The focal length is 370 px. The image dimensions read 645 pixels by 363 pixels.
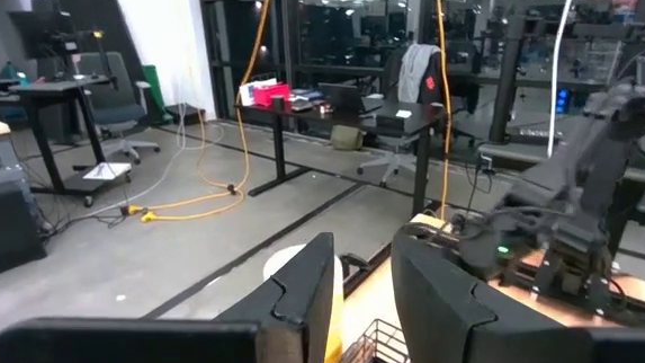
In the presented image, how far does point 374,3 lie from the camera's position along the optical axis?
365.1 cm

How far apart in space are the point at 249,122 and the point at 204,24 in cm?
144.5

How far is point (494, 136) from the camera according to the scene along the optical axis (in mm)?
1173

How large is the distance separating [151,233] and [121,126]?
5.651 feet

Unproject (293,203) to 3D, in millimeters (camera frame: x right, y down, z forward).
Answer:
(-237, 178, 2969)

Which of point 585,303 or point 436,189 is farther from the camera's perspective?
point 436,189

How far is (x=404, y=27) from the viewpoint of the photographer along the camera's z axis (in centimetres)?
359.2

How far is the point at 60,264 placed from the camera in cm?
230.2

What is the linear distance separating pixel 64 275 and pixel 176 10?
3.770 m

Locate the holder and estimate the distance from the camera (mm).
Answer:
(379,356), 604 mm

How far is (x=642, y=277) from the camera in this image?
6.434 feet

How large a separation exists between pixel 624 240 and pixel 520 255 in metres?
2.423

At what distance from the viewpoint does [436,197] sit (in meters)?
2.912

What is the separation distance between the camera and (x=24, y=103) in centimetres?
274.7

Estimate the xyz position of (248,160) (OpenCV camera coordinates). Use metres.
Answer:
(-0.794, -0.223, 3.918)

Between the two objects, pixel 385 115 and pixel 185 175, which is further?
pixel 185 175

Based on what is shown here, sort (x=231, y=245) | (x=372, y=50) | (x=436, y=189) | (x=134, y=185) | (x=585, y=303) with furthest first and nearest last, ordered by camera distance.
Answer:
(x=372, y=50) → (x=134, y=185) → (x=436, y=189) → (x=231, y=245) → (x=585, y=303)

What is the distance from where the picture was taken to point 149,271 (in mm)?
2218
